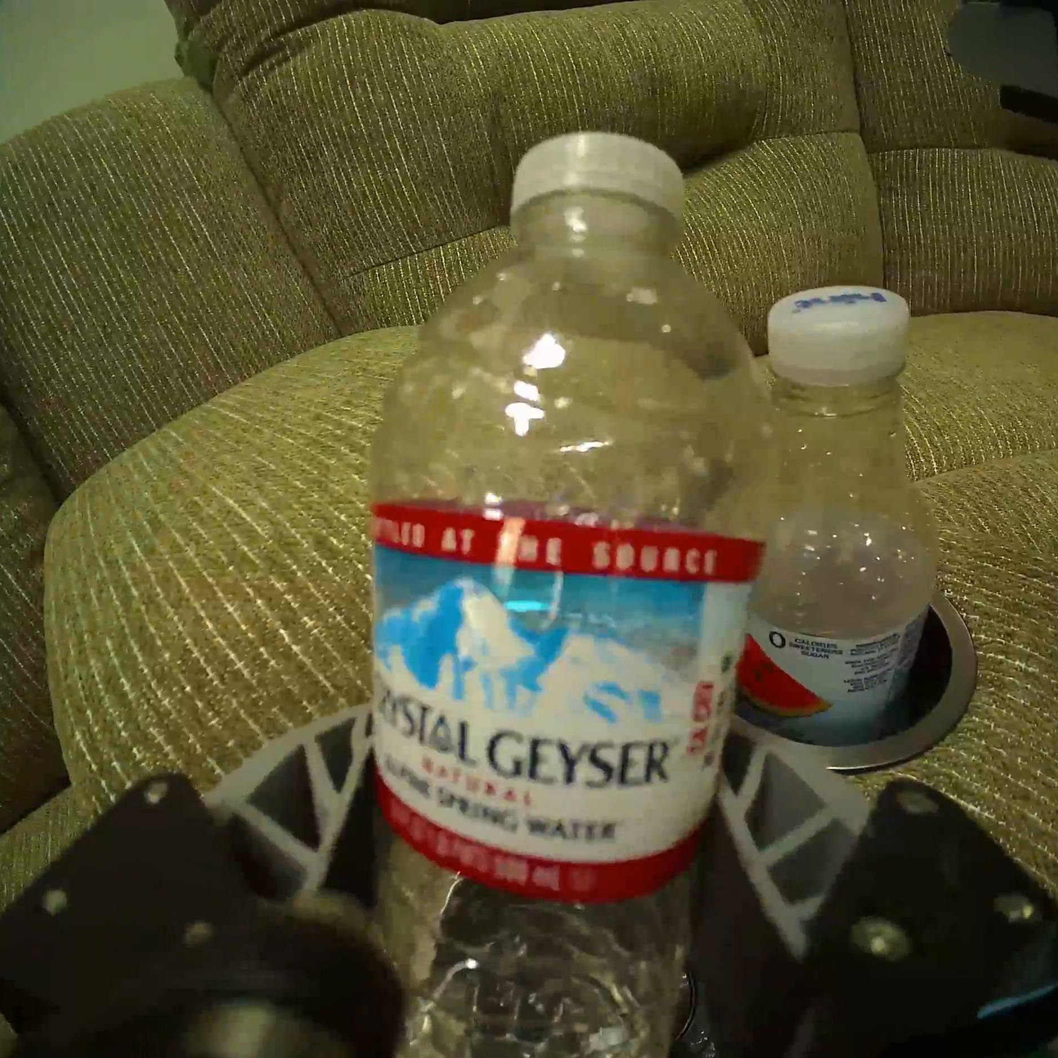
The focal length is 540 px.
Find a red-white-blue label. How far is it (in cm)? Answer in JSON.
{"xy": [557, 663], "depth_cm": 6.9}
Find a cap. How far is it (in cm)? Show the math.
Position in the image: (836, 334)
Opposite edges: (768, 335), (907, 335)
Size in the image = 907 - 768 = 139 px
True size: about 3.3 cm
Depth = focal length * true size / size in the image = 540 * 3.3 / 139 = 12.8 cm
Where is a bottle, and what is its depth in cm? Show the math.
Position in the image: (571, 462)
Opposite edges: (375, 623), (743, 623)
Size in the image = 743 - 375 = 368 px
True size: about 5.5 cm
Depth = focal length * true size / size in the image = 540 * 5.5 / 368 = 8.1 cm
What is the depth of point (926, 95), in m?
0.48
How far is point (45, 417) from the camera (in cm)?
38.2
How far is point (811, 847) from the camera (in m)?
0.07
